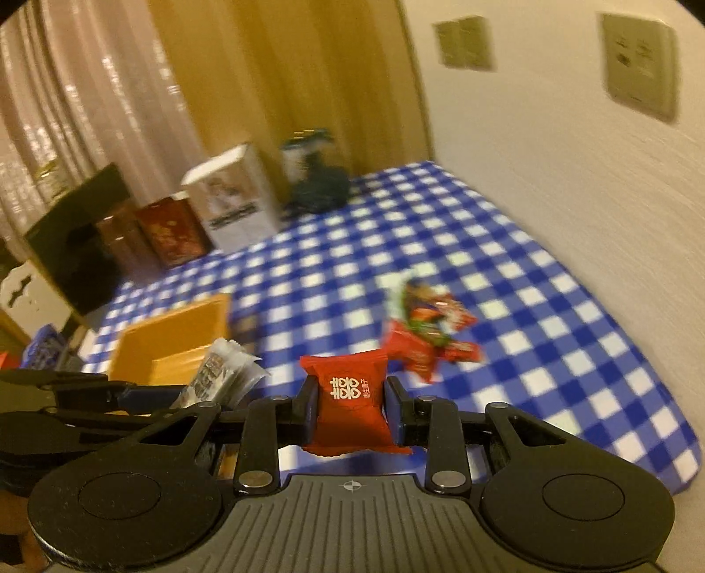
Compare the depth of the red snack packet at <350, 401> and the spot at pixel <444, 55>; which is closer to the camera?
The red snack packet at <350, 401>

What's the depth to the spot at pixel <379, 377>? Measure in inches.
5.0 in

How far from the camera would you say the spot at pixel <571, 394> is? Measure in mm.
265 mm

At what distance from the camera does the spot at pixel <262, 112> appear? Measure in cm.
59.7 cm

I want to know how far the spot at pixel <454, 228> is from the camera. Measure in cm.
50.9 cm

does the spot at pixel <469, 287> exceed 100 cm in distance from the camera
No

